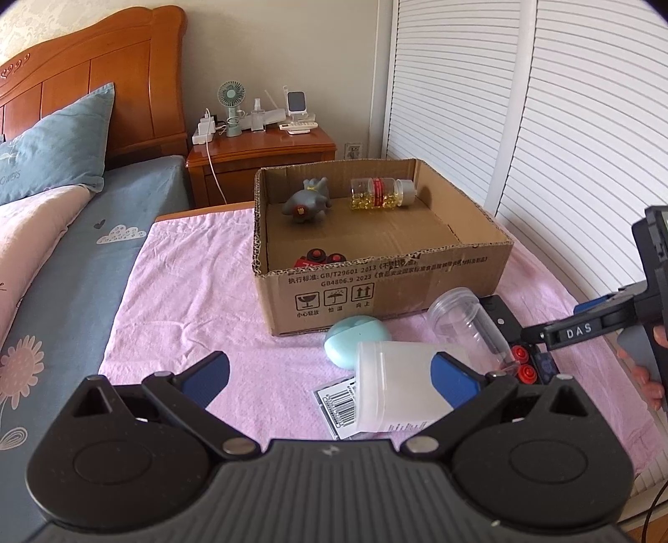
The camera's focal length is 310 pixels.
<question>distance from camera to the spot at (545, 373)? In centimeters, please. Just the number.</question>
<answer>22.1</answer>
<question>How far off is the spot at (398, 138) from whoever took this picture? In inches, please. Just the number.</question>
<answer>46.9</answer>
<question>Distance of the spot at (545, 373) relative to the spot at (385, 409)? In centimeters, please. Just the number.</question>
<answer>16.2</answer>
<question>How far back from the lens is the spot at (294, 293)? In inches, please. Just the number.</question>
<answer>9.9</answer>
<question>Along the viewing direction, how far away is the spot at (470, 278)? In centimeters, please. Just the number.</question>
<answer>29.0</answer>
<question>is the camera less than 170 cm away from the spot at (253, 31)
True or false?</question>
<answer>true</answer>
